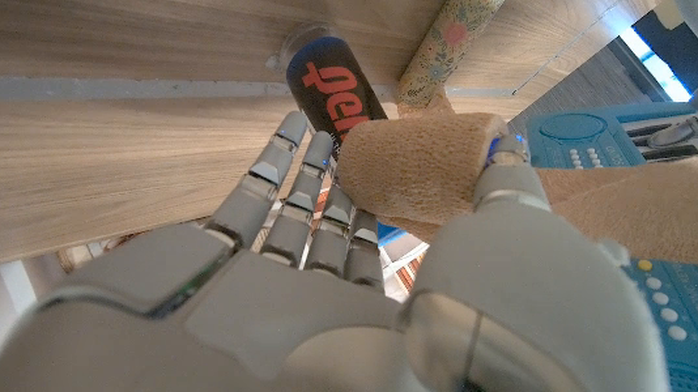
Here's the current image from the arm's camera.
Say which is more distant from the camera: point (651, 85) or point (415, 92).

point (651, 85)

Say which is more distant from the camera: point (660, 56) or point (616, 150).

point (660, 56)

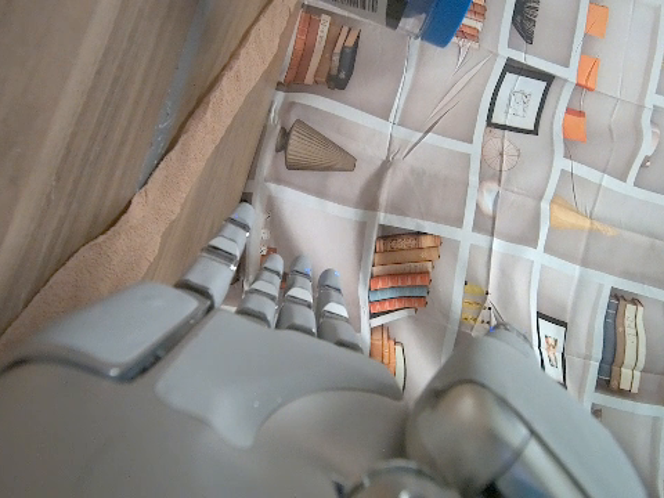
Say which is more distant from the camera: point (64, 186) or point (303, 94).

point (303, 94)

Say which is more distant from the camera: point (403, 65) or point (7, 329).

point (403, 65)

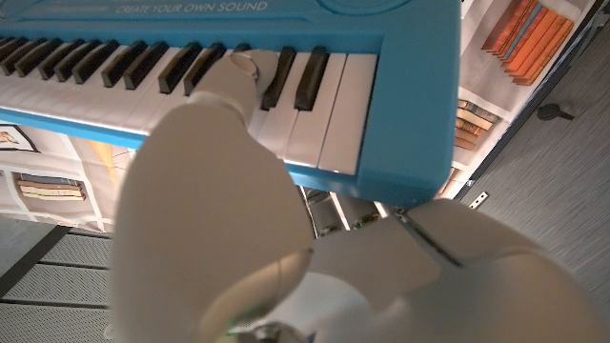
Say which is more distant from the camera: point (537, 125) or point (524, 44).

point (537, 125)

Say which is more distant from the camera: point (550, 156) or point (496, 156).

point (496, 156)

